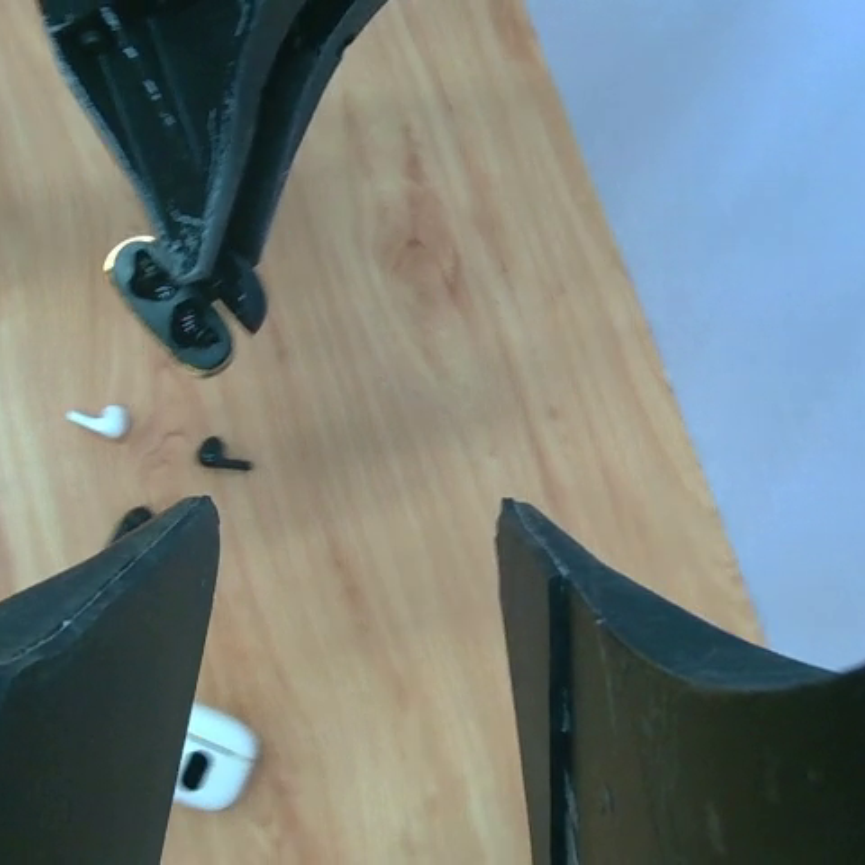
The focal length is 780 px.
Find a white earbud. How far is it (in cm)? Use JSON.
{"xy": [110, 424], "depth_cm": 41.7}
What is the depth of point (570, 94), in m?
0.57
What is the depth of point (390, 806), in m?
0.42
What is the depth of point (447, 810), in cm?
42.7
